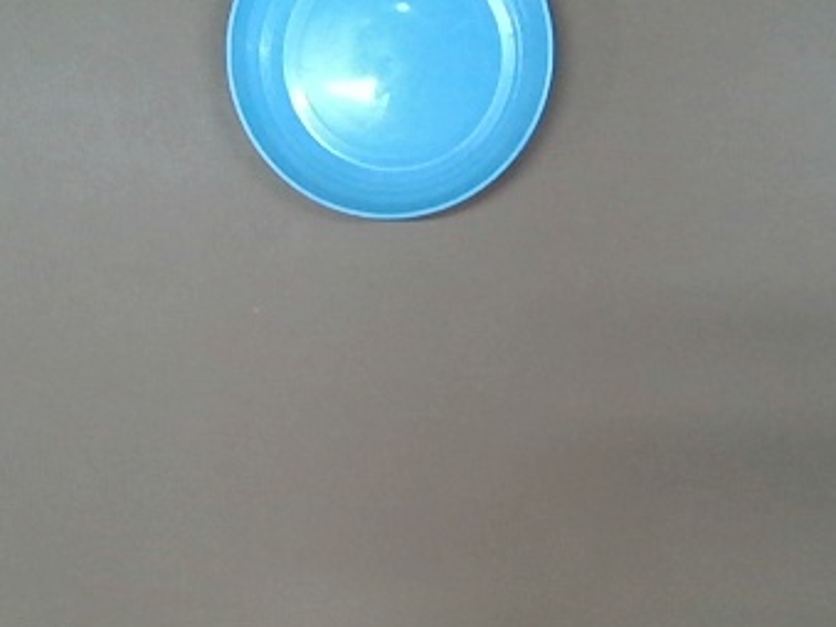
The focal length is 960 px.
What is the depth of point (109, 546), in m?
0.660
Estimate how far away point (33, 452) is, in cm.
65.3
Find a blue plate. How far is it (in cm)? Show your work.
Pixel: (390, 23)
Edge pixels: (228, 51), (551, 51)
Size in the image = 551 - 228 = 323 px
Real size ≈ 19.8 cm
Depth = focal length * real size / size in the image = 960 * 19.8 / 323 = 58.8 cm
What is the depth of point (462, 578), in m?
0.649
